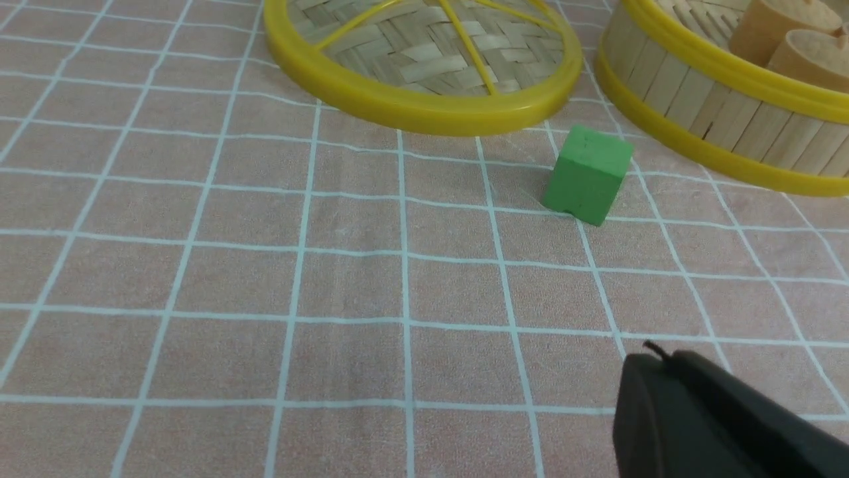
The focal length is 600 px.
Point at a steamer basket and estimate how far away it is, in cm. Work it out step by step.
Location: (434, 67)
Opposite edges: (282, 68), (580, 68)
Size in the image = 580 − 282 = 298 px
Physical size ≈ 20.0 cm
Distance = focal length × physical size ÷ size in the image = 600 × 20.0 ÷ 298 = 40.3 cm
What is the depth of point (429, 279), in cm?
27.6
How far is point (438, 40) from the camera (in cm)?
37.9
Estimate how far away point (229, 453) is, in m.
0.20
